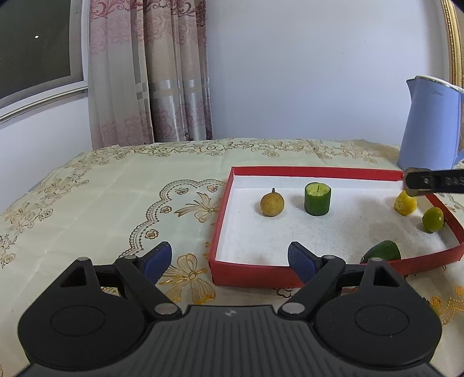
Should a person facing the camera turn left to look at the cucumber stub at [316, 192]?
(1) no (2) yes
(2) yes
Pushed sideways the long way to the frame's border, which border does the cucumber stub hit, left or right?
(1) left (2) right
(1) left
